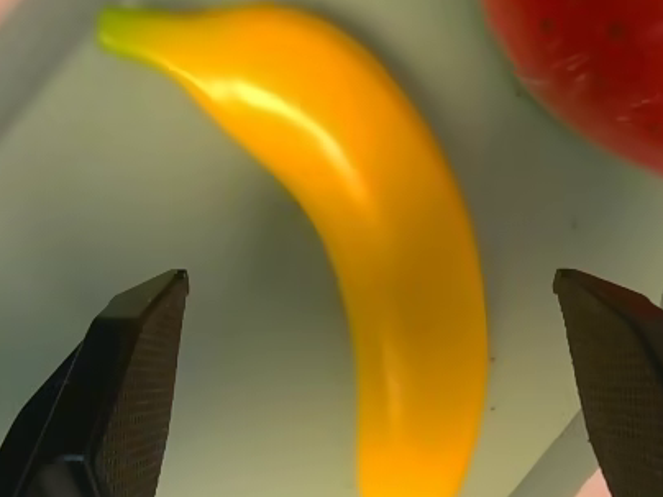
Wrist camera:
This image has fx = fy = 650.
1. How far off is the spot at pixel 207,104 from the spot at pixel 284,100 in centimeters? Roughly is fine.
2
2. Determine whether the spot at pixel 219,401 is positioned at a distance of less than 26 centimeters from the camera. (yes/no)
yes
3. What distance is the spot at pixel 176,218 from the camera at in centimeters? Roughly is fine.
16
